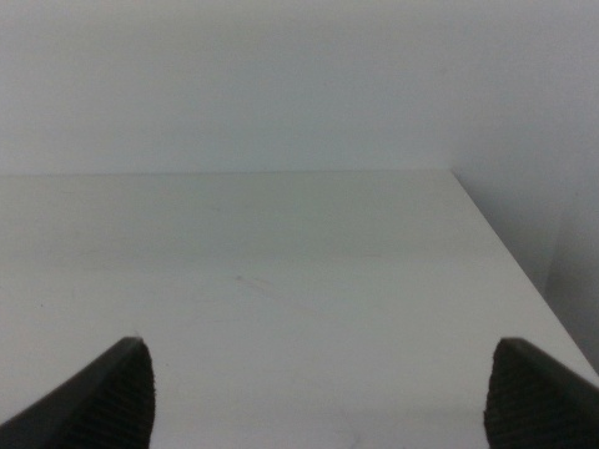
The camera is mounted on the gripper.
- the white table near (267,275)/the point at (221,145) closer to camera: The white table near (267,275)
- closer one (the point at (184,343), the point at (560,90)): The point at (184,343)
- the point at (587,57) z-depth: 0.600 m
